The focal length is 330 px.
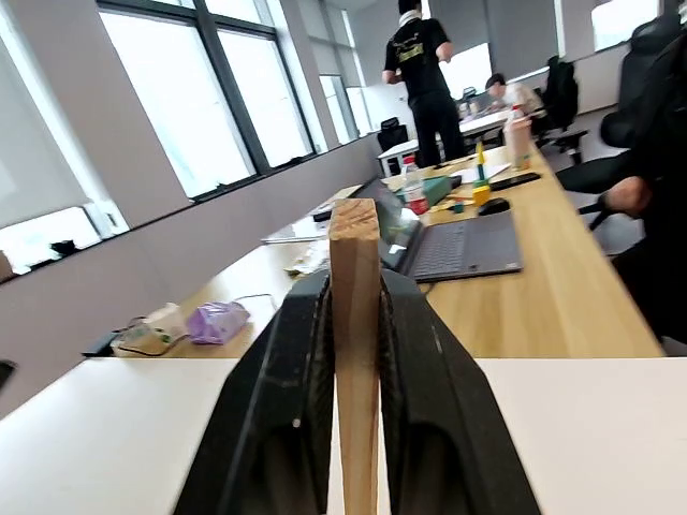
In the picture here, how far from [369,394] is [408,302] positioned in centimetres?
3.3

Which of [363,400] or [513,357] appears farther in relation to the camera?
[513,357]

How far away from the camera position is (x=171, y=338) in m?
0.83

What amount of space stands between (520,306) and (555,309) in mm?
50

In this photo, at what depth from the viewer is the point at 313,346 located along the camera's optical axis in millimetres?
66

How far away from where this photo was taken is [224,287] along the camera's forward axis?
3.703 ft

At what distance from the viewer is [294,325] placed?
7.2cm

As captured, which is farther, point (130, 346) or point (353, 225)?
point (130, 346)

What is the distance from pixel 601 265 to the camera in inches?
22.41

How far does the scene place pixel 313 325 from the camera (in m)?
0.07

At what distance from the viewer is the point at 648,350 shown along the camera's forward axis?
39.0cm

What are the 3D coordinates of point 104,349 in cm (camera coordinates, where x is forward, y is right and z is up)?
(90.8, -68.8, -23.2)

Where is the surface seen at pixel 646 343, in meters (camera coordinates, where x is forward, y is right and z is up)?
(0.401, 0.363, -0.097)

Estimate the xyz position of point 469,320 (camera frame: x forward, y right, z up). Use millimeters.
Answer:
(548, 198, -91)

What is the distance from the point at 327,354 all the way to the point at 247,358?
0.78 inches

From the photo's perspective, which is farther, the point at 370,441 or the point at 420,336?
the point at 370,441

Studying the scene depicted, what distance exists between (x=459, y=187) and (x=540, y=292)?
860mm

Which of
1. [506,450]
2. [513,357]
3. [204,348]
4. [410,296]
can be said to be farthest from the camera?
[204,348]

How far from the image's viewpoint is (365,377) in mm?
92

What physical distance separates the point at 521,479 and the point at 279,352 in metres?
0.04

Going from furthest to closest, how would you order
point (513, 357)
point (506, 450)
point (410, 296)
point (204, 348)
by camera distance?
point (204, 348) → point (513, 357) → point (410, 296) → point (506, 450)

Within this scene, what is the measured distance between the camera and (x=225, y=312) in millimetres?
776
